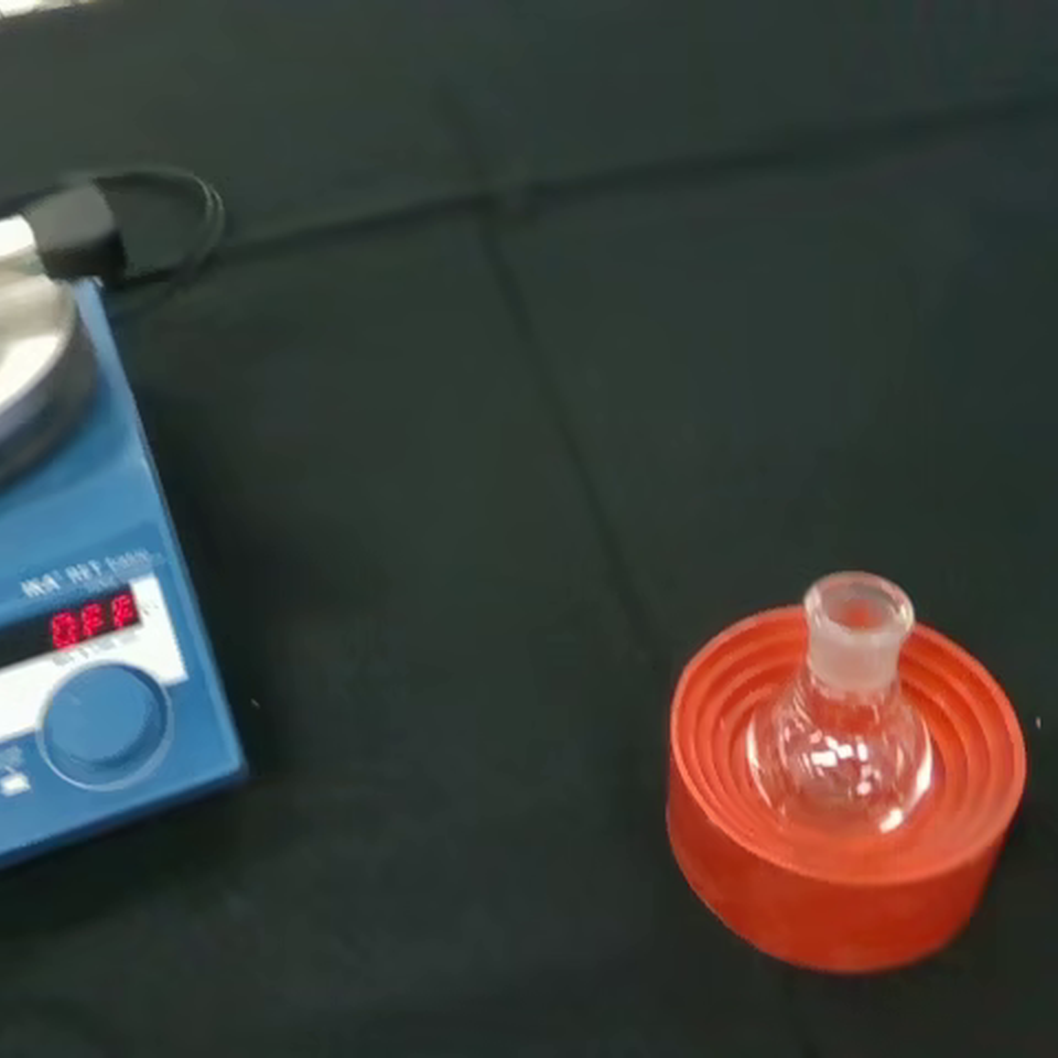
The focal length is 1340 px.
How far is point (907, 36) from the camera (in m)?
0.75
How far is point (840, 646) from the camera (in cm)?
34.6
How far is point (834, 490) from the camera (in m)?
0.52
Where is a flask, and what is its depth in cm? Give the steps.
Position in the image: (845, 741)
Edges: (839, 574), (839, 832)
Size in pixels = 832 - 574 = 258 px
Real size: about 7.4 cm
Distance = focal length * real size / size in pixels = 1340 * 7.4 / 258 = 38.4 cm
